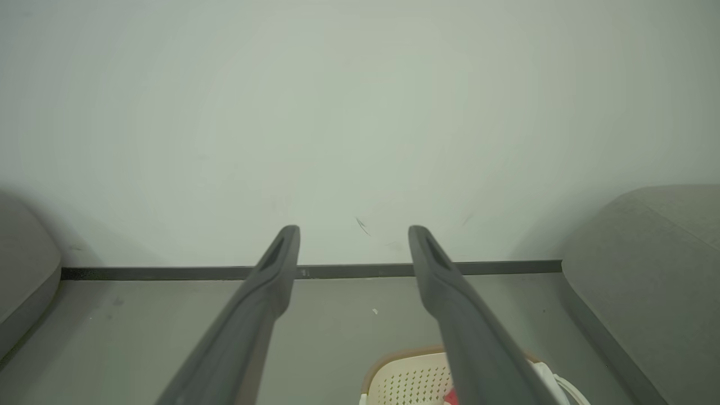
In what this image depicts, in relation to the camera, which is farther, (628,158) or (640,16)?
(628,158)

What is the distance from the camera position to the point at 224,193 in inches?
23.05

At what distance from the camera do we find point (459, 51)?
1.487ft

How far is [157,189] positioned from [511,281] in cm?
86.9

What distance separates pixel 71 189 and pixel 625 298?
110.8cm

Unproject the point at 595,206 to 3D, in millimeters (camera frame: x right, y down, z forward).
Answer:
(561, 22, 625)

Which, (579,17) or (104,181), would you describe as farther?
(104,181)

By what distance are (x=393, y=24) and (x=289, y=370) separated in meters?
0.639

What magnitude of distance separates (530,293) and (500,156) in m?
0.369

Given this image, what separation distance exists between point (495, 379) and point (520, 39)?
549mm

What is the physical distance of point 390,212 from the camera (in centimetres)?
62.2

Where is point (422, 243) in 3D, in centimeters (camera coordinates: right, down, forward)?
(2.2, 1.6, 9.5)

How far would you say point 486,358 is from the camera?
0.059 m

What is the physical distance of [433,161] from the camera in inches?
21.99

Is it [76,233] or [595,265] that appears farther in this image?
[76,233]

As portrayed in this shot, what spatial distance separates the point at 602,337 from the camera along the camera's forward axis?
0.489 metres

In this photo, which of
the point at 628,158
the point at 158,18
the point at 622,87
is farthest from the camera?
the point at 628,158

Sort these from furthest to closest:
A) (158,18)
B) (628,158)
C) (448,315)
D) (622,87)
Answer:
(628,158), (622,87), (158,18), (448,315)

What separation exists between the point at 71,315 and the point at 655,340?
1116 millimetres

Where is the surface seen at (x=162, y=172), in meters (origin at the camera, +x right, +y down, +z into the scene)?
(-0.406, -0.051, 0.556)

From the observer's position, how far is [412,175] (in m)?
0.574

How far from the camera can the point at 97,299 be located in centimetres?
61.3

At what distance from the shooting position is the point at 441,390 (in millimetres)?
448
